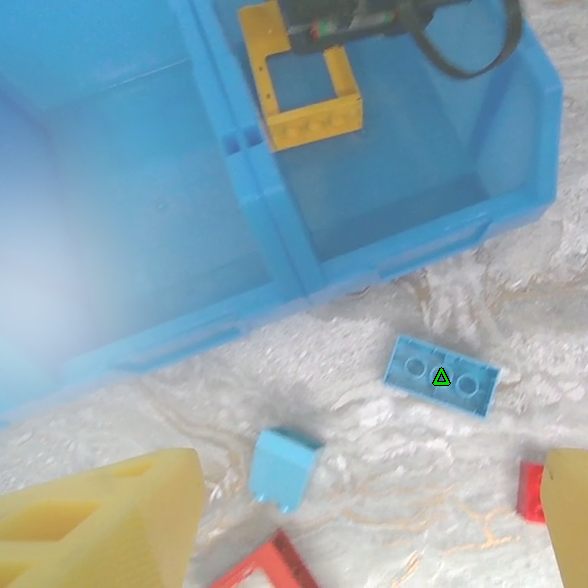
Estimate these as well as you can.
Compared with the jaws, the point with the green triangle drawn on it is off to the right.
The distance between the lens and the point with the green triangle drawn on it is 11 in.
